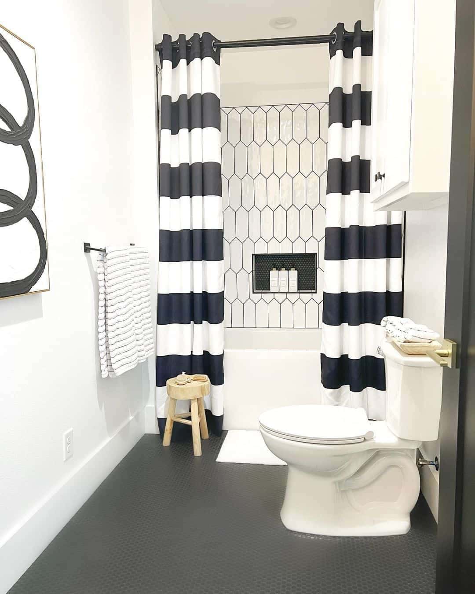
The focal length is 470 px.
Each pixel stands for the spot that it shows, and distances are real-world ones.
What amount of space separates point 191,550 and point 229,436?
109cm

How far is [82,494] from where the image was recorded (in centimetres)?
218

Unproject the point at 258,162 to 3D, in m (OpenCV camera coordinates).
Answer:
(0.16, -1.04, 3.63)

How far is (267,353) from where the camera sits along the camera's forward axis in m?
2.93

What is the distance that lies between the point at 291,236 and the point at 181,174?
119cm

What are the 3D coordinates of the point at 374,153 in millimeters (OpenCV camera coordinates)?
(643, -676, 2215)

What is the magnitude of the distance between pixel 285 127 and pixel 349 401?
208cm

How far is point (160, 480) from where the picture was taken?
2.37 metres

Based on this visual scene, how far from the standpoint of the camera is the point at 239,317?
377 centimetres

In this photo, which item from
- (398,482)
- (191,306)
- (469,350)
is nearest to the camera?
(469,350)

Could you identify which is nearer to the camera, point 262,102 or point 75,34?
point 75,34

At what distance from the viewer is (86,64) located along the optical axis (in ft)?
7.33

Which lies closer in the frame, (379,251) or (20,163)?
(20,163)

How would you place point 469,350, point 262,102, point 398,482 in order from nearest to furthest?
point 469,350 < point 398,482 < point 262,102

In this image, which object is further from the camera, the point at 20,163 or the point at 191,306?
the point at 191,306

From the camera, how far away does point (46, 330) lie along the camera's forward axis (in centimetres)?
188

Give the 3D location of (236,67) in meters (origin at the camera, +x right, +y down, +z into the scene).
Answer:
(0.00, -1.71, 3.50)

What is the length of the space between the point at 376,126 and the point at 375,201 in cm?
34

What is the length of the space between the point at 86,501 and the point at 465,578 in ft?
5.84

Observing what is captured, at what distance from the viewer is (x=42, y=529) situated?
183 cm

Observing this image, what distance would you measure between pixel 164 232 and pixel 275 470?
149cm

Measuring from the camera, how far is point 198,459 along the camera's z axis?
8.57 ft

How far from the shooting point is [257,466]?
100 inches
